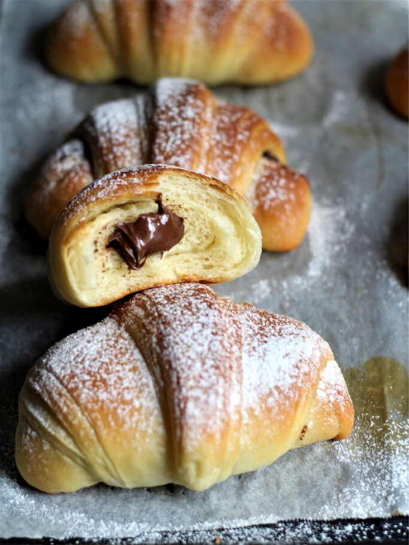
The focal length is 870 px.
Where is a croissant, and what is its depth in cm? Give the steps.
Pixel: (176, 396)
Endpoints: (20, 420), (339, 370)
Size in the image = √((339 - 20)² + (420 - 370)²) = 323 px
Real size ≈ 11.6 cm
Depth = focal length · real size / size in the image = 870 · 11.6 / 323 = 31.2 cm
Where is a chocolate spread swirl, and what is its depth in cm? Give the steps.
Pixel: (147, 235)
Endpoints: (117, 251), (182, 218)
Size in the image = √((182 - 117)² + (251 - 218)²) = 73 px
Real size ≈ 2.7 cm
Depth = focal length · real size / size in the image = 870 · 2.7 / 73 = 32.2 cm
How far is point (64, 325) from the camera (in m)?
0.376
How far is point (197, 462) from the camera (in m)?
0.300
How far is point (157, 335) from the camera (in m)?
0.315
